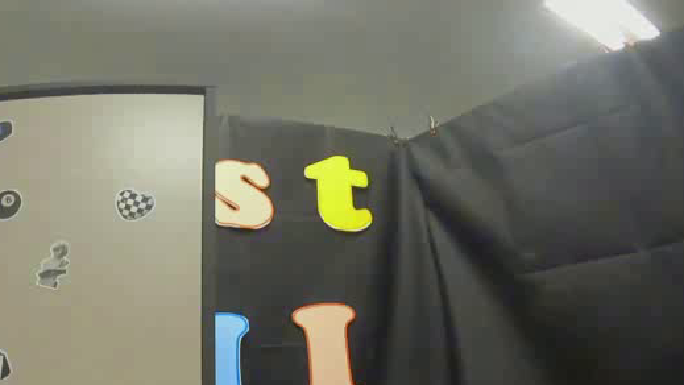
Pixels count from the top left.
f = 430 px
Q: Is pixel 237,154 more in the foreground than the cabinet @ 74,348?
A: no
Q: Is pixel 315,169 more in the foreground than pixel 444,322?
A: no
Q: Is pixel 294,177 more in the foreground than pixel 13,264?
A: no
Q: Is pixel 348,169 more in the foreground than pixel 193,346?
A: no
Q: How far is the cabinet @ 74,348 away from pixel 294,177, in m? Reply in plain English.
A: Straight line: 0.982 m.
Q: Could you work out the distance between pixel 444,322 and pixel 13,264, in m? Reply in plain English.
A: Roughly 0.938 m.
